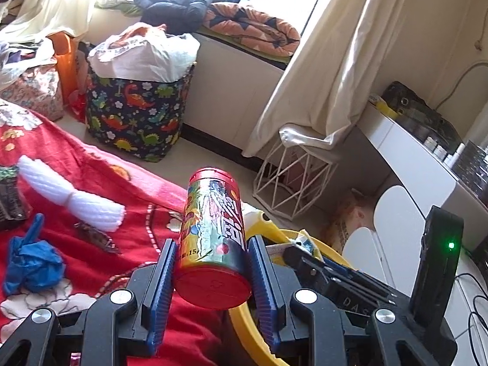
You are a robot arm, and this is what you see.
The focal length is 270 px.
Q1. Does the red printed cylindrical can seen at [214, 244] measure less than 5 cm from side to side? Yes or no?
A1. Yes.

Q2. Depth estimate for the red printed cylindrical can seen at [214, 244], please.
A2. 4.4 in.

